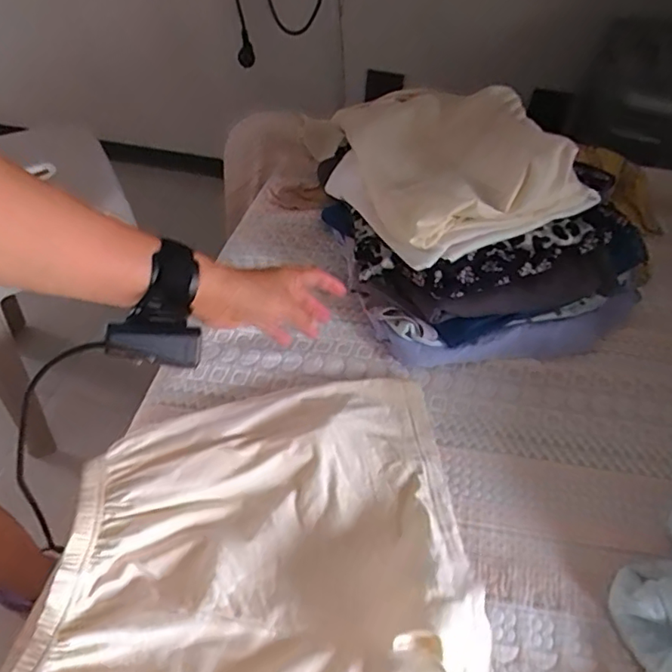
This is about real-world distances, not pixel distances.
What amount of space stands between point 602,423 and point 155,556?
0.450m

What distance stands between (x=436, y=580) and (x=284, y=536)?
0.136 metres

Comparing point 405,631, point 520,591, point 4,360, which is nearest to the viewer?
point 405,631

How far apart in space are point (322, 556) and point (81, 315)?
917 mm

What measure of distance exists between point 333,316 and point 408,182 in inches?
6.90

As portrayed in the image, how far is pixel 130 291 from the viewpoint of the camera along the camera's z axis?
0.390m

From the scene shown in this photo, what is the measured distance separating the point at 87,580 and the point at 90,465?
10.5 cm

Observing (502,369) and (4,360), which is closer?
(502,369)

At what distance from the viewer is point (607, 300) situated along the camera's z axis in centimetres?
63.1

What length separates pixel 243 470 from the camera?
509 mm

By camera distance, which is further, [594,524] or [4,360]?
[4,360]

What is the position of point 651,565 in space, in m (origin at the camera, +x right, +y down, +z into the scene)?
(0.267, 0.194, 0.461)

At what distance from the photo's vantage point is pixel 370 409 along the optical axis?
0.554 m

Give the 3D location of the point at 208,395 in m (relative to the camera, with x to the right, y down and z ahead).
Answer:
(-0.137, 0.063, 0.582)

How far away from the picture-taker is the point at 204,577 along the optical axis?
444 millimetres

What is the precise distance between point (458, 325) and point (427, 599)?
0.278 metres

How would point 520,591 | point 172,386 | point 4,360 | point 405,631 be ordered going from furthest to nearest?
point 4,360
point 172,386
point 520,591
point 405,631

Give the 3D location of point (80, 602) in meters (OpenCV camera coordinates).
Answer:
(-0.204, 0.213, 0.435)

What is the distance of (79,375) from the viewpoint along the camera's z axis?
1.147 meters

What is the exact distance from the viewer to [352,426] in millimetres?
537

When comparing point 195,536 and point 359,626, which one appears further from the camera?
point 195,536

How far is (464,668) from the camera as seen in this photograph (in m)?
0.396

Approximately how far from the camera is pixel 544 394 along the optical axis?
0.584 metres
